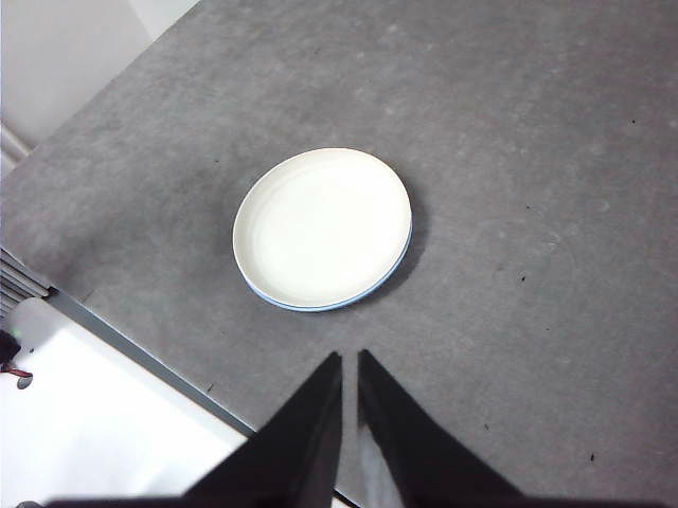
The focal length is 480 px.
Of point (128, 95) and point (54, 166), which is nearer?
point (54, 166)

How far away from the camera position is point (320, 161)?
58.5 cm

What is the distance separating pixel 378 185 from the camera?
544mm

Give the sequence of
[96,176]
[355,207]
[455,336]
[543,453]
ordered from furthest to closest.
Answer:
[96,176]
[355,207]
[455,336]
[543,453]

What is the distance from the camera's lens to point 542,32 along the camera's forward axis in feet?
2.14

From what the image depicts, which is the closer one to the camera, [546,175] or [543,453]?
[543,453]

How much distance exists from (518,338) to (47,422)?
48.6 cm

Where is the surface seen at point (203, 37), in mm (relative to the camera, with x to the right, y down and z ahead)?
(-251, -377, 839)

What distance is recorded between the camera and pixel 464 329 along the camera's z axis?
1.496 ft

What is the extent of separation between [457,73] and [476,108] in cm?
7.4

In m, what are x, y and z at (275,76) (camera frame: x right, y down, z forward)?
(-0.110, -0.271, 0.735)

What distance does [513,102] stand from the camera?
23.53 inches

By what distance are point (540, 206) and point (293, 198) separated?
27.9 centimetres

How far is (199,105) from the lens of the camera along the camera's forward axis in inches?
29.10

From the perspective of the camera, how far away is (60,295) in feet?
1.96

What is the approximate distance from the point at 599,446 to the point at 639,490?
0.04 meters

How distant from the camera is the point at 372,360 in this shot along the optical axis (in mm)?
117
